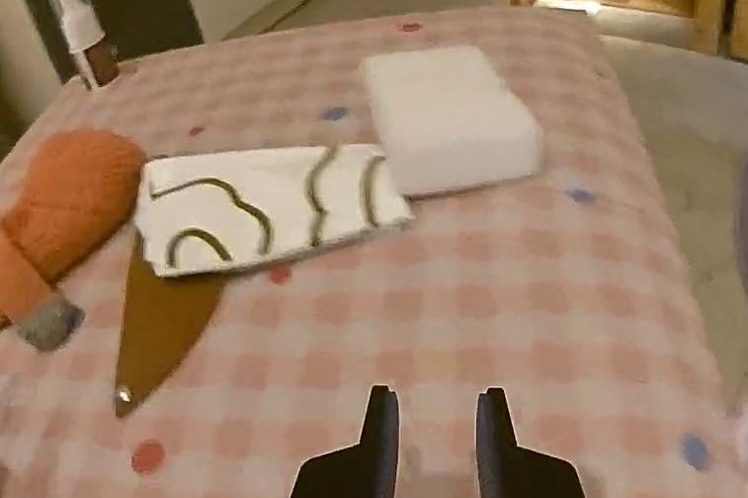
### I need the socks at the white foam block at (453, 123). Do I move it left or right in the picture?
Right

### With an aperture of 2 inches, is the gripper wide enough for the white foam block at (453, 123)?
No

### Which way, left or right, should the spray bottle be dragged across the image to reach the white foam block at (453, 123)?
Right

### Is the spray bottle at a smaller or larger distance from the camera than the socks? Say closer or farther.
Farther

### From the camera's point of view, does the white foam block at (453, 123) need to move closer or farther to get to the spray bottle?
Farther

### To get to the white foam block at (453, 123), what vertical direction in the photo does the spray bottle need to move in?
Down

### To land on the spray bottle, should the socks move up or down on screen?
Up

